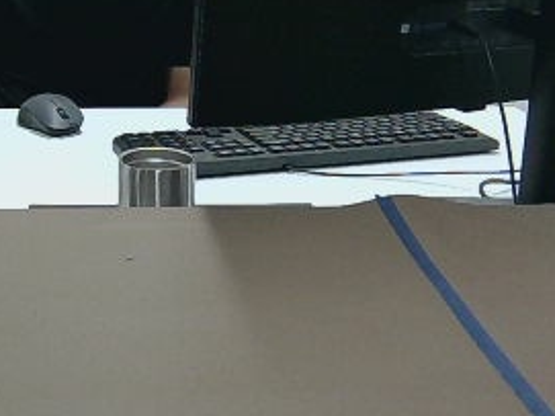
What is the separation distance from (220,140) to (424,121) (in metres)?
0.288

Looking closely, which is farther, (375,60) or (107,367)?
(375,60)

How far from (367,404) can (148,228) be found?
231 mm

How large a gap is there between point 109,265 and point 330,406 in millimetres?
185

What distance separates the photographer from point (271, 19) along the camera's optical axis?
2.310 feet

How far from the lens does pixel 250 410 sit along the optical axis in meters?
0.414

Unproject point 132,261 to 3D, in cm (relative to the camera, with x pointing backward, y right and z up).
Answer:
(-55.7, -8.6, -3.2)

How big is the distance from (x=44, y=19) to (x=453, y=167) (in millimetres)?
721

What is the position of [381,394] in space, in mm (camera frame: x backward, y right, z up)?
(-435, 46, -84)

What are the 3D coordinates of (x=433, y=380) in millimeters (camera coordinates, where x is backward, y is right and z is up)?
(-450, 71, -79)

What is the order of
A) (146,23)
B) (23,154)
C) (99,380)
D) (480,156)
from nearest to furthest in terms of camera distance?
(99,380)
(23,154)
(480,156)
(146,23)

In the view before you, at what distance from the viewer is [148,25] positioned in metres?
1.506

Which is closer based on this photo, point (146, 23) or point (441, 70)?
point (441, 70)

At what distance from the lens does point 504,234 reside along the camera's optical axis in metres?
0.635

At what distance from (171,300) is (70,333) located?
0.065m

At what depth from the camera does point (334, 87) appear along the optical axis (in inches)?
29.71

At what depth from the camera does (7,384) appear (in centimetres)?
41.8

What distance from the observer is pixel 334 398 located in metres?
0.428

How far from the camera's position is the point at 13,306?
1.612 feet

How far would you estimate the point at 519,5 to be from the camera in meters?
0.819

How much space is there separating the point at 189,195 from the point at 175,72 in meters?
0.888

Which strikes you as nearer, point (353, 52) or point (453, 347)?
point (453, 347)

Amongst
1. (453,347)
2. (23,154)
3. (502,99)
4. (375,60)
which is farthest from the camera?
(23,154)
